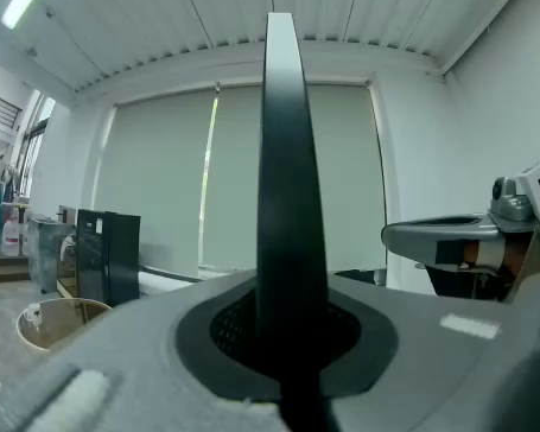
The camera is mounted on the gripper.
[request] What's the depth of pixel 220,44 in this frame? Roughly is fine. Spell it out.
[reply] one hundred thirty-seven centimetres
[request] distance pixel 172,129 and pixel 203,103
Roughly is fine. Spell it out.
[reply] forty-seven centimetres
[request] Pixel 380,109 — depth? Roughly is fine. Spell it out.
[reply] one hundred forty-two centimetres
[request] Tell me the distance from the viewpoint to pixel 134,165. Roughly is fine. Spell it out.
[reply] one hundred eighty-one centimetres
